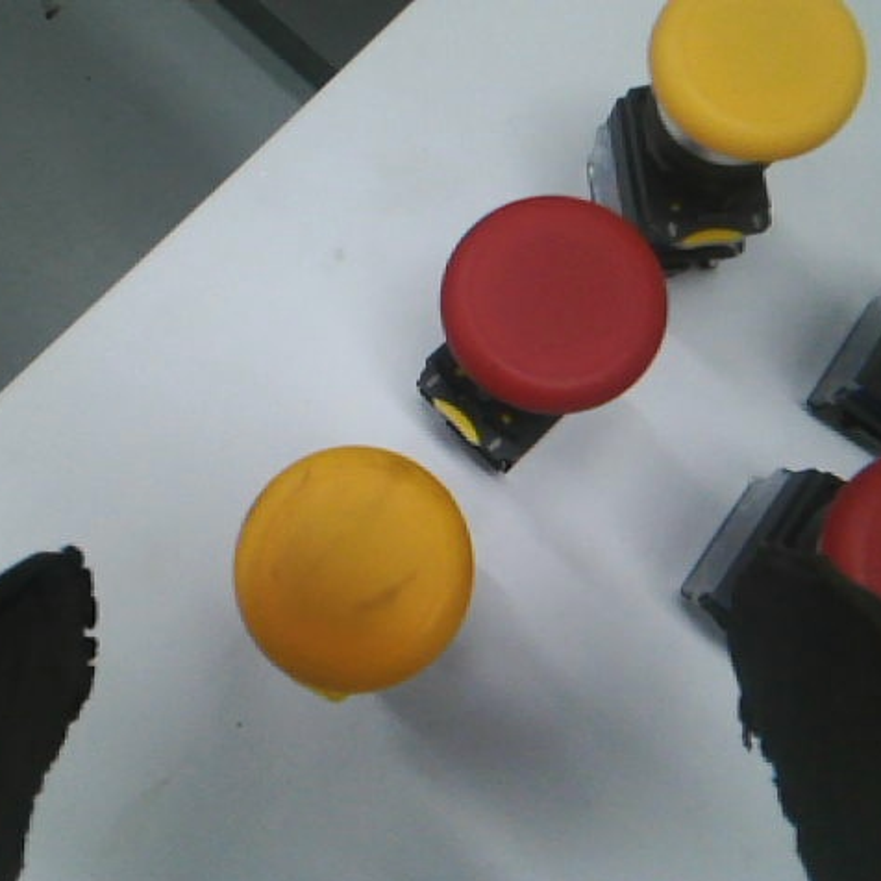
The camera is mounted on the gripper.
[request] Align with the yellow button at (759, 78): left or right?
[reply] Right
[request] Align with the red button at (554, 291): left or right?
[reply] Right
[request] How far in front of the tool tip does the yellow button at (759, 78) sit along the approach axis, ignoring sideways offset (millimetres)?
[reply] 71 millimetres
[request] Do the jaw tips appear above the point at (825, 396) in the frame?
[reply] No
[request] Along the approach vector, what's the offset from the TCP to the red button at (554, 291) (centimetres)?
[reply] 5.1 centimetres
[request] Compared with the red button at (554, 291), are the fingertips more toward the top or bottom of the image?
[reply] Bottom
